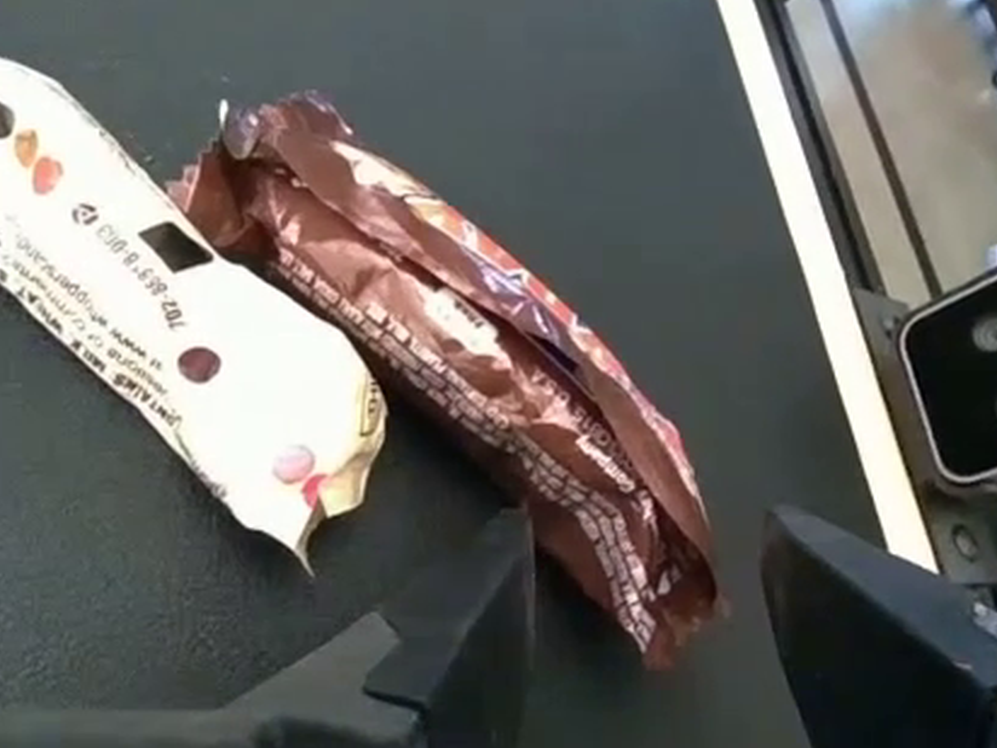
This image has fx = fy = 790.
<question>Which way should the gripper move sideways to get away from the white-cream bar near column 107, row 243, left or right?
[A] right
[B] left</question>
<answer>A</answer>
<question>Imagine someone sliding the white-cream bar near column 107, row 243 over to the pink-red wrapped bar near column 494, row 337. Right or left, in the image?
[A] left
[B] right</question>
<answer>B</answer>
